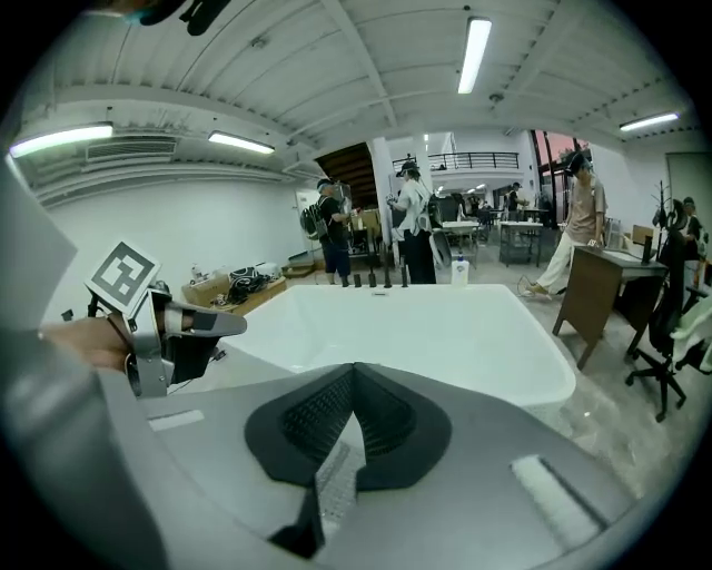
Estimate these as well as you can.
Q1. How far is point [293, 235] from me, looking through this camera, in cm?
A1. 460

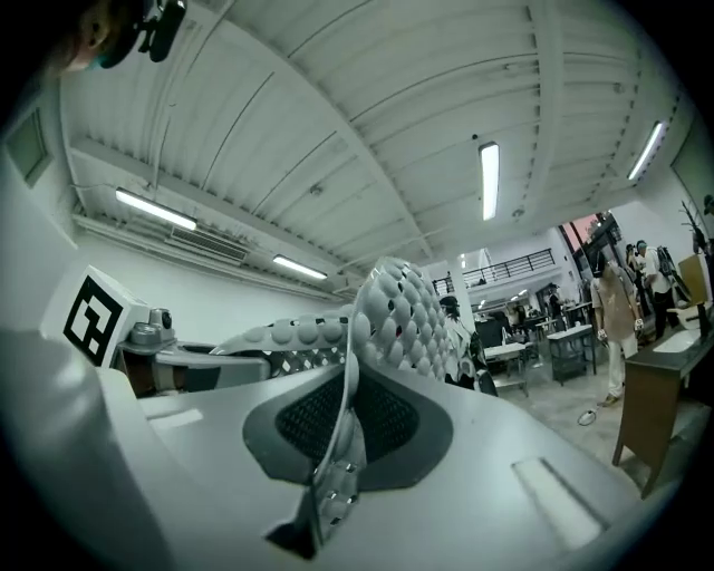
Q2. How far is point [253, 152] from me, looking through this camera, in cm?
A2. 120

